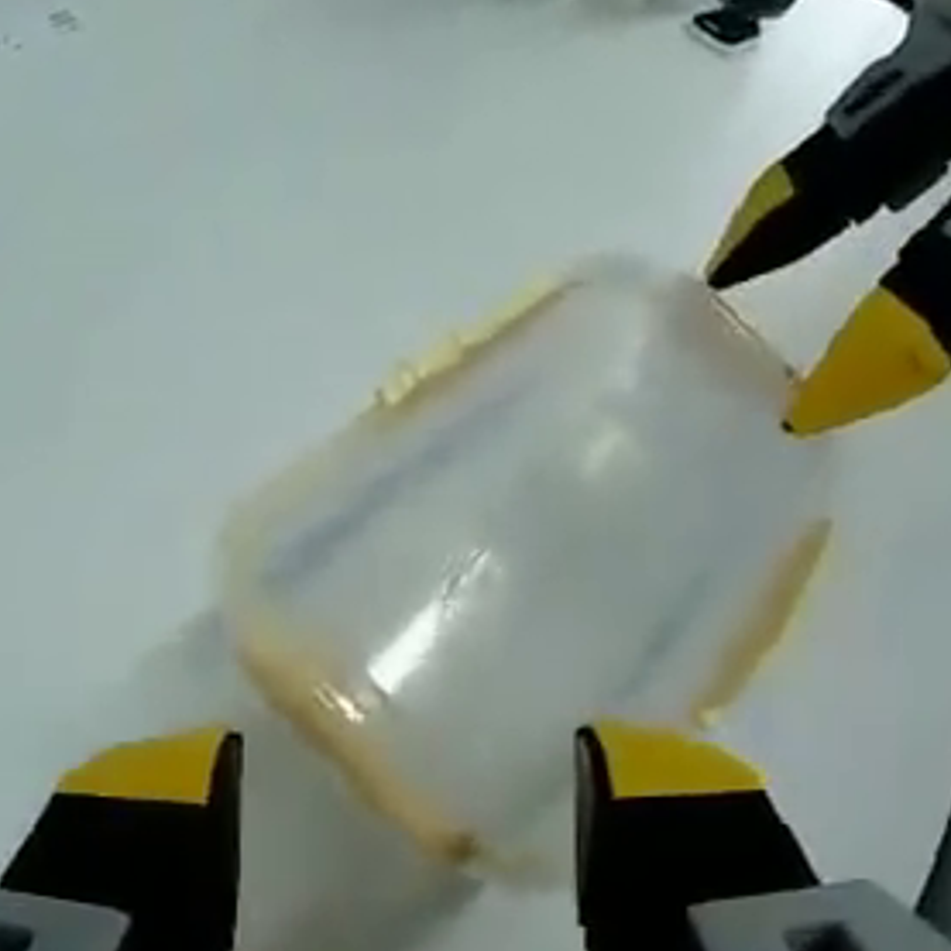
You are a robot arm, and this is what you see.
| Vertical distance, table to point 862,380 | 11 centimetres |
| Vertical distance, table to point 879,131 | 15 centimetres |
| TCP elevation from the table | 9 centimetres |
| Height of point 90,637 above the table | 0 centimetres |
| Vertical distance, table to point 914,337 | 13 centimetres |
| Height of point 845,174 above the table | 13 centimetres |
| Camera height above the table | 21 centimetres |
